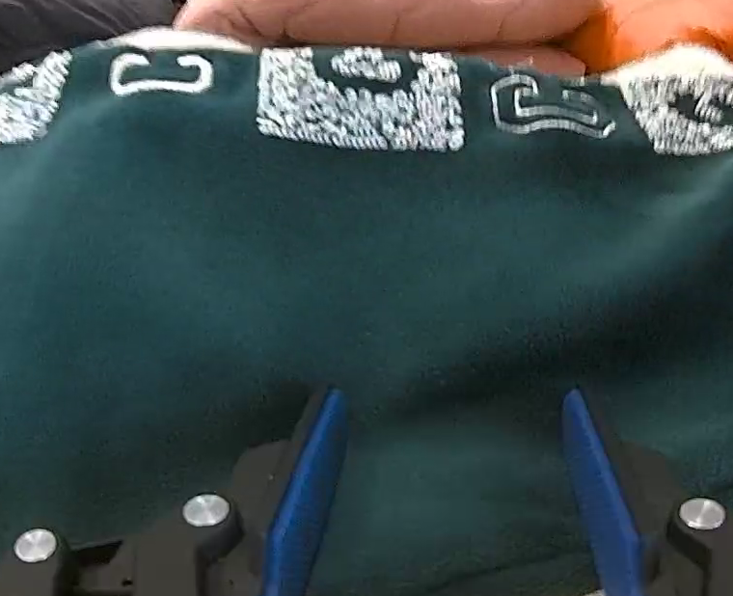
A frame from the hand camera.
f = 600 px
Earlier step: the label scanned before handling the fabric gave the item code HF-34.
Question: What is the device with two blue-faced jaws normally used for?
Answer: It is normally used for grasping and holding objects.

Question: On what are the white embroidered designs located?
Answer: On the dark green fabric

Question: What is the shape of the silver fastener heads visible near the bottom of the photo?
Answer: Round

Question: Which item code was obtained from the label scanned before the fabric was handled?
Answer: The item code obtained from the label was HF-34.

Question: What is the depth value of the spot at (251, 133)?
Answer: About 13.1cm.

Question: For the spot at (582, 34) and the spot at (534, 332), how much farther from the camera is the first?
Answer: About 15.3cm.

